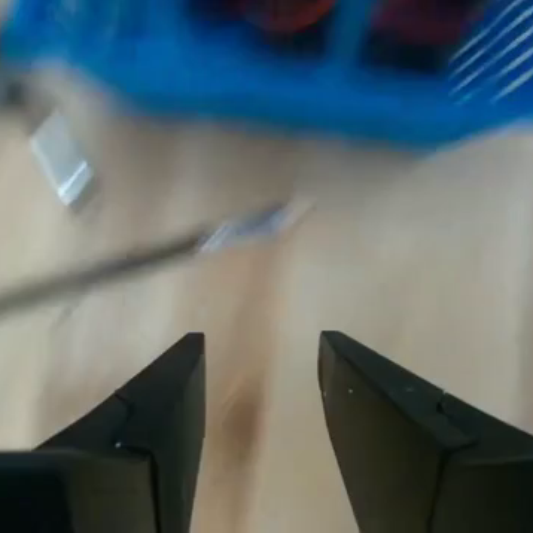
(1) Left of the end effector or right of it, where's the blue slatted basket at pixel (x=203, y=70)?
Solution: left
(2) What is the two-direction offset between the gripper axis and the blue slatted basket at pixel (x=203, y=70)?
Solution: left: 0.016 metres, then up: 0.061 metres
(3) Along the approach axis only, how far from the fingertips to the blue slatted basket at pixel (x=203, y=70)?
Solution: 0.040 metres
